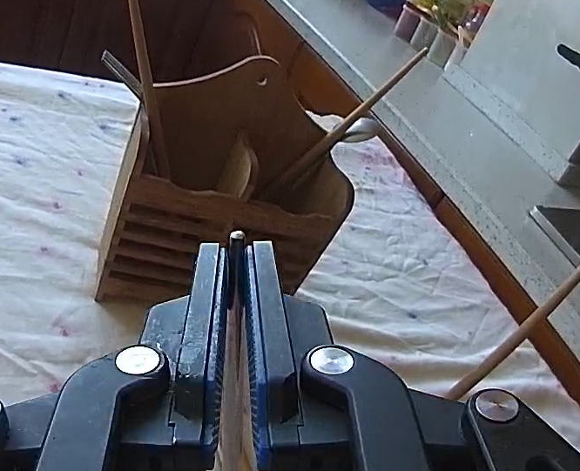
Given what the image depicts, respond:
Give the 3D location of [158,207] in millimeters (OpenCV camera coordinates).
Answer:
(-80, -16, 323)

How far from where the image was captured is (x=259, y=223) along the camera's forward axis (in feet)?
1.139

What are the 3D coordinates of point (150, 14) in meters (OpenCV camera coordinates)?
(-0.362, -0.571, 1.282)

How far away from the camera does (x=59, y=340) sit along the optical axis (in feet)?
1.074

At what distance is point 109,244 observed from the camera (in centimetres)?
34.5

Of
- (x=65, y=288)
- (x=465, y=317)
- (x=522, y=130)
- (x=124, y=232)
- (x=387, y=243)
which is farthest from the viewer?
(x=522, y=130)

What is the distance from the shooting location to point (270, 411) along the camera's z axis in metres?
0.074

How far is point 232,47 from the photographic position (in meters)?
1.228

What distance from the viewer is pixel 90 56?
51.21 inches

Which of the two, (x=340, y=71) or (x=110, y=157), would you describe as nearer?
(x=110, y=157)

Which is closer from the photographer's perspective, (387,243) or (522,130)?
(387,243)

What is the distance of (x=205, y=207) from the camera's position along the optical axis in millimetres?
329

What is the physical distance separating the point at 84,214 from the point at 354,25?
0.895 m

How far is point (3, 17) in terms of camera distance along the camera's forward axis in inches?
44.24

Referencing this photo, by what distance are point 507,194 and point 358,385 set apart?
718 millimetres

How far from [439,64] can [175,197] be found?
3.284 feet

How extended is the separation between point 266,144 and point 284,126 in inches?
0.70

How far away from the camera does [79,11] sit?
1.201 m

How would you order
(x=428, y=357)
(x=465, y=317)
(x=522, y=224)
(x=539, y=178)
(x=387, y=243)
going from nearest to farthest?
1. (x=428, y=357)
2. (x=465, y=317)
3. (x=387, y=243)
4. (x=522, y=224)
5. (x=539, y=178)

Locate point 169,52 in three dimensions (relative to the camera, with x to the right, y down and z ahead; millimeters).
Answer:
(-329, -496, 1383)

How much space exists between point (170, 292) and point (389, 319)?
0.219 metres

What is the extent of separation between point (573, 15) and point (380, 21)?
0.565 meters

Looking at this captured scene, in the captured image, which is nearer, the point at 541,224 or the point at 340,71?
the point at 541,224
